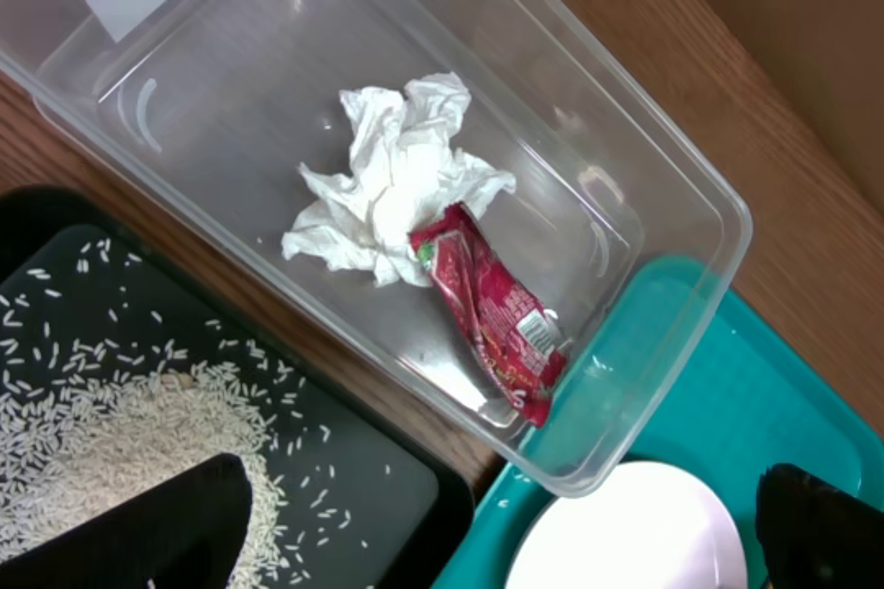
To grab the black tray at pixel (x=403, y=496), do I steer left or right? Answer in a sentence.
To bring the tool in line with the black tray at pixel (x=403, y=496), nudge it left.
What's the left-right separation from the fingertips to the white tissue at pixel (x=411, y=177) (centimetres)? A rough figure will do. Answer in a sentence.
With respect to the gripper tips, the lateral displacement of the white tissue at pixel (x=411, y=177) is 5 centimetres to the left.
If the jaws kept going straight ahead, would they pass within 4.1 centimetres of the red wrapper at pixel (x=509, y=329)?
No
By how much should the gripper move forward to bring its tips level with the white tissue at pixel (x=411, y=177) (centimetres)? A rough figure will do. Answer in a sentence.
The forward distance from the fingertips along the gripper's axis to the white tissue at pixel (x=411, y=177) is 20 centimetres.
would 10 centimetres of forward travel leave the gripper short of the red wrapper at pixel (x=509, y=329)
Yes
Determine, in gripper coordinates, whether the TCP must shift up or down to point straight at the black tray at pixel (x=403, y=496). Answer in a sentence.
For pointing at the black tray at pixel (x=403, y=496), the required vertical shift in the gripper frame is down.
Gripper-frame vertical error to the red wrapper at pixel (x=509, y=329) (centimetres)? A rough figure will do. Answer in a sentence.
In the tool frame, the vertical correction needed to align with the red wrapper at pixel (x=509, y=329) is 9 centimetres down.
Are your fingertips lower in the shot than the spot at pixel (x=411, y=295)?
Yes.
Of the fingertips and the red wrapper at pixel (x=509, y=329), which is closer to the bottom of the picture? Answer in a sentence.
The fingertips are closer to the bottom edge than the red wrapper at pixel (x=509, y=329).
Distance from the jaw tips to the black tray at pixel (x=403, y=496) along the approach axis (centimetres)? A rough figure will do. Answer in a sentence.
The black tray at pixel (x=403, y=496) lies ahead of the gripper tips, along the gripper axis, by 16 centimetres.
